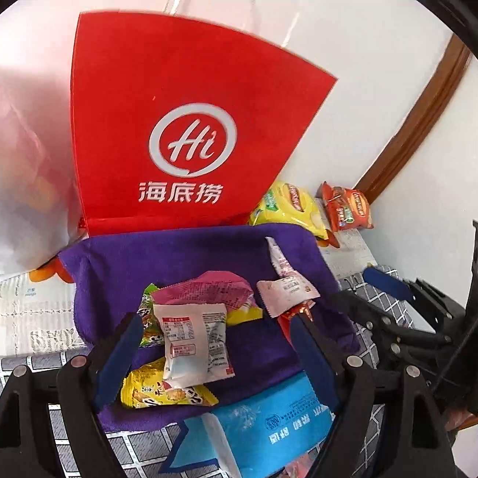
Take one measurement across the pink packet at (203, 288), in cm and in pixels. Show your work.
True size ≈ 8.1 cm
Opposite edges: (169, 285), (253, 293)
Size in pixels = √((253 − 169)² + (293 − 285)²) = 84 px
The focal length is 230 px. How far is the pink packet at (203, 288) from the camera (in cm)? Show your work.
Depth = focal length × true size ÷ size in pixels = 230 × 8.1 ÷ 84 = 22.2 cm
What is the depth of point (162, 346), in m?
0.223
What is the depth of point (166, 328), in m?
0.173
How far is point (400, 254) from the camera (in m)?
0.497
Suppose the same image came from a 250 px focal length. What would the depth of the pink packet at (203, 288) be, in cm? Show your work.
Depth = focal length × true size ÷ size in pixels = 250 × 8.1 ÷ 84 = 24.1 cm
